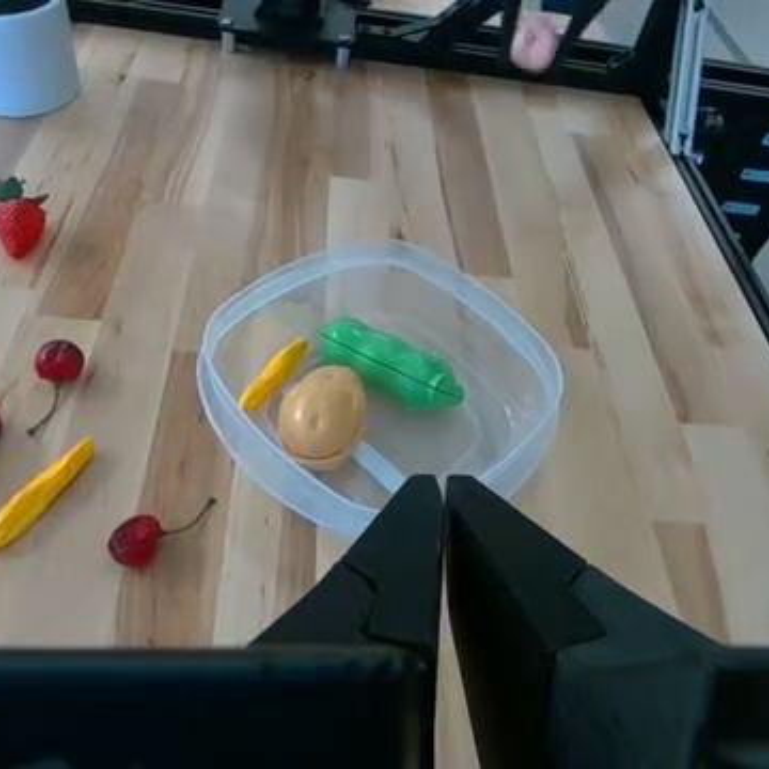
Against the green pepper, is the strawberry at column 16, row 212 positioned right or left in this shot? Left
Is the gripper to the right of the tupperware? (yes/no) Yes
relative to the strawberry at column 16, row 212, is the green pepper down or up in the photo Down
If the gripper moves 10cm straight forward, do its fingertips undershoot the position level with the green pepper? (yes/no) Yes
